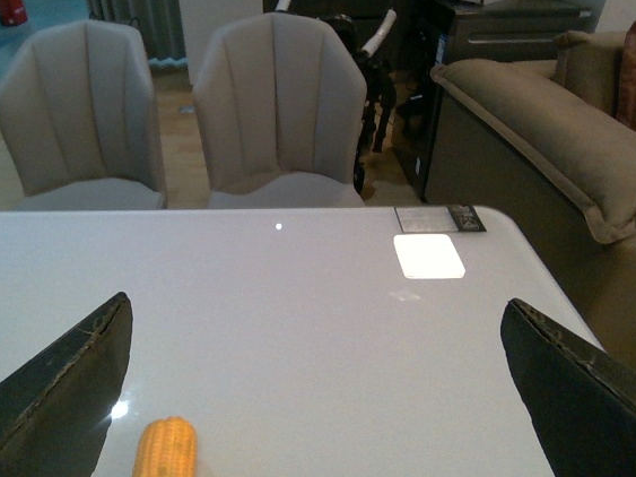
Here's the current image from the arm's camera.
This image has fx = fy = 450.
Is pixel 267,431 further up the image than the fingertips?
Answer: no
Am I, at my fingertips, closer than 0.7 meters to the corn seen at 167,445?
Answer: yes
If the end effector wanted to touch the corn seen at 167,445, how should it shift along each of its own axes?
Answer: left 0.101 meters, down 0.286 meters, forward 0.148 meters
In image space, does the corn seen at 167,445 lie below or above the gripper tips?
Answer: below
